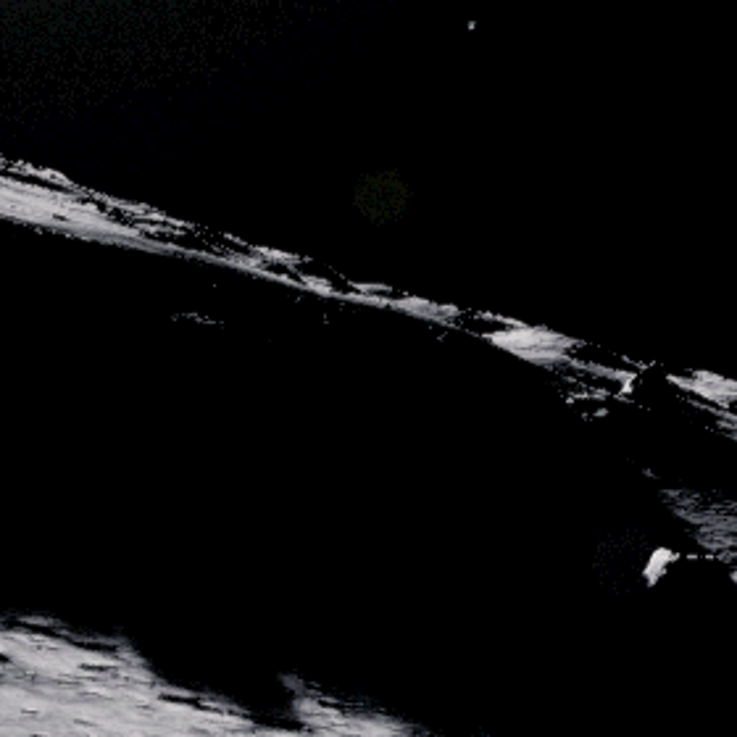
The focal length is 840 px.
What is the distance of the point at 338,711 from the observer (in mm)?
20289

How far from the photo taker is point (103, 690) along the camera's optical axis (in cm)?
1824

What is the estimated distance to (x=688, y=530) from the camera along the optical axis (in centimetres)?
3610

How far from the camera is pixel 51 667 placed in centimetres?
1862

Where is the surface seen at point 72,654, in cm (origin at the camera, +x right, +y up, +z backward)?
(-614, -617, -1939)

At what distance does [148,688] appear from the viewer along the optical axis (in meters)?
18.9

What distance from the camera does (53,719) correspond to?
16725 mm

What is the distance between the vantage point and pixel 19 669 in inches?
717

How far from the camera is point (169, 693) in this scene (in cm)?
1890

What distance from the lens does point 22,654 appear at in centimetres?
1883
